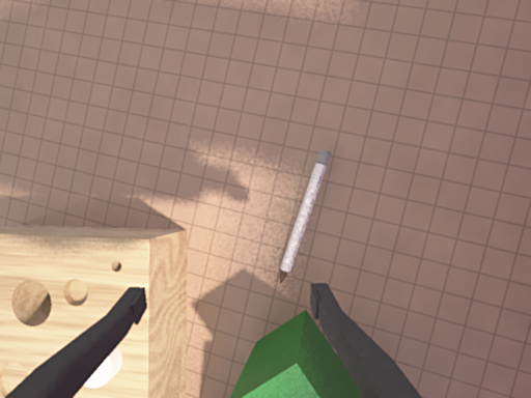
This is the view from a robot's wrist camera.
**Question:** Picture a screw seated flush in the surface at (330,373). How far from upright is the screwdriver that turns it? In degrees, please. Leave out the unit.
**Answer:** 90

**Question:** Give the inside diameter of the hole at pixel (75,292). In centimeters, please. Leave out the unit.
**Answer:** 2.1

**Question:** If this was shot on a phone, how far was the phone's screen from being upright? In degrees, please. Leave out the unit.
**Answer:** 80

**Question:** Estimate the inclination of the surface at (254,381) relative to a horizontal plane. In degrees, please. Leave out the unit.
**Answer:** 90

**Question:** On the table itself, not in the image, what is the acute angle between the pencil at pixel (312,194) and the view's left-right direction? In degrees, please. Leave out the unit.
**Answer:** 71

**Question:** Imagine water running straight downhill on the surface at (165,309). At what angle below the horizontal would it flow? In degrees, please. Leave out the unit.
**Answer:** 90

